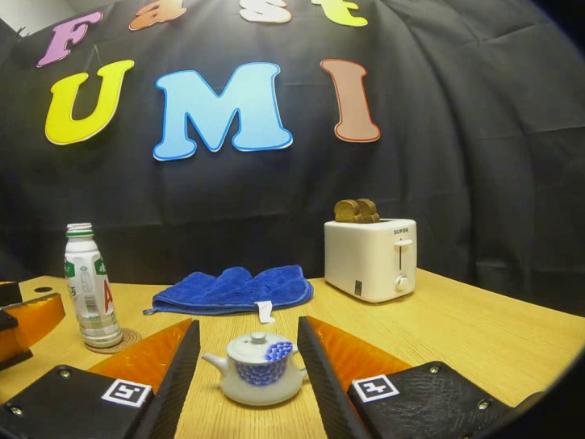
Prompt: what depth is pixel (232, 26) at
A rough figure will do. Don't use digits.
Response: sixty-eight centimetres

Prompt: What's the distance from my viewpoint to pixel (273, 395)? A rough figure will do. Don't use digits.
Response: eighteen centimetres

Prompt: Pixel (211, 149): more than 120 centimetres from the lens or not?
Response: no

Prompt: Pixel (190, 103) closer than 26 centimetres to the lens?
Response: no

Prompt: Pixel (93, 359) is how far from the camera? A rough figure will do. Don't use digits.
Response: twenty-one centimetres

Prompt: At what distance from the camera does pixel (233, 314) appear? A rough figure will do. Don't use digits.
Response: forty-three centimetres

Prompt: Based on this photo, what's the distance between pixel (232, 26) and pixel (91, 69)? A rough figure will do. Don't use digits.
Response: fifty-five centimetres

